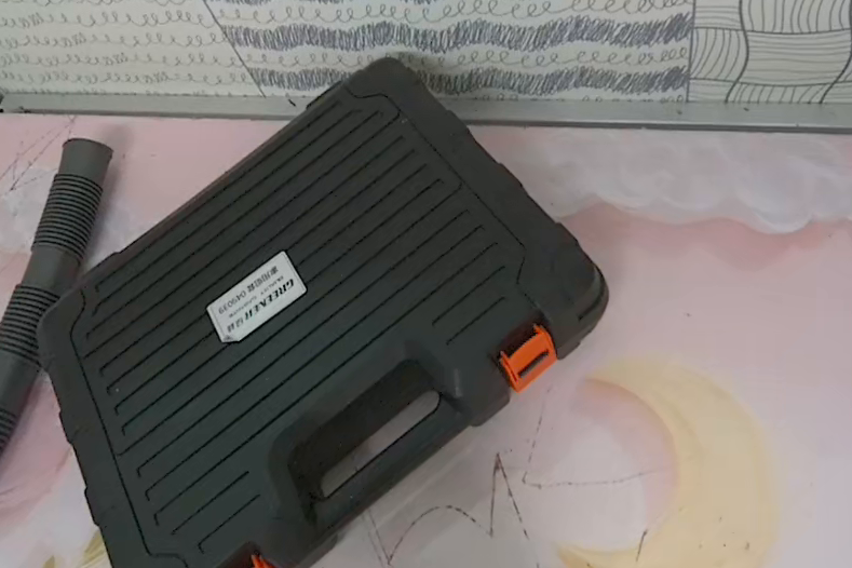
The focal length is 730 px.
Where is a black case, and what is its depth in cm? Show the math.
Location: (434, 261)
Edge pixels: (89, 503), (506, 170)
Apparent size = sqrt((506 - 89)^2 + (503 - 170)^2) = 534 px
Actual size ≈ 35.9 cm
Distance = focal length * actual size / apparent size = 730 * 35.9 / 534 = 49.1 cm
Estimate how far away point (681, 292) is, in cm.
52.4
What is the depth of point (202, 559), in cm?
44.9
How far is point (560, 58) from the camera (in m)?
0.60
